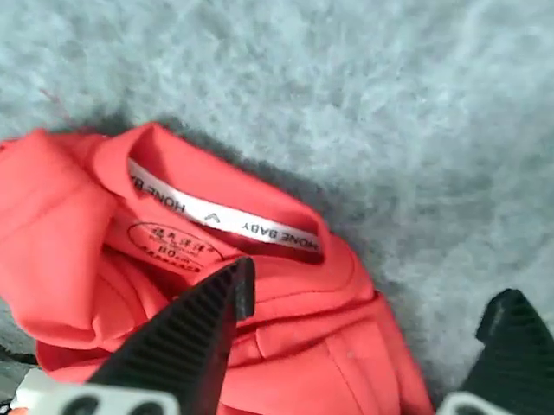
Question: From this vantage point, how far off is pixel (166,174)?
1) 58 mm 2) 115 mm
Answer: 2

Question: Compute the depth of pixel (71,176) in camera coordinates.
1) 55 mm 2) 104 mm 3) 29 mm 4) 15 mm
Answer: 2

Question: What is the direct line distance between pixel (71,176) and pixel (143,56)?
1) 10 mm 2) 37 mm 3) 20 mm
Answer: 2

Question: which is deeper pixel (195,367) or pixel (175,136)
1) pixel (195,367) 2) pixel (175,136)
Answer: 2

